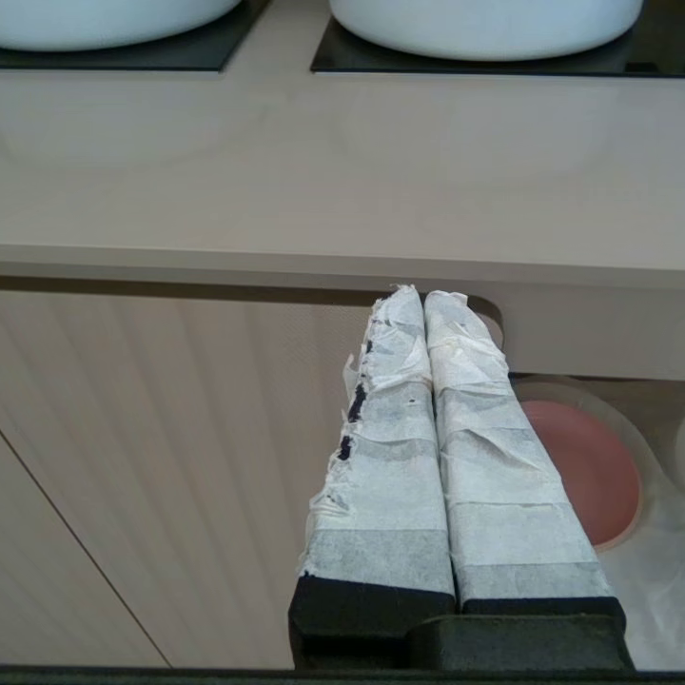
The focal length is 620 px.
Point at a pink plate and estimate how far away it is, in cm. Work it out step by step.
Location: (587, 453)
Edges: (562, 404), (628, 533)
Apparent size = √((628 - 562)² + (533 - 404)²) = 145 px
Physical size ≈ 17.6 cm
Depth = focal length × physical size / apparent size = 620 × 17.6 / 145 = 75.3 cm
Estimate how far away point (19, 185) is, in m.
0.43
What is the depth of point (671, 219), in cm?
38.9
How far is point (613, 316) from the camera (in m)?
0.39
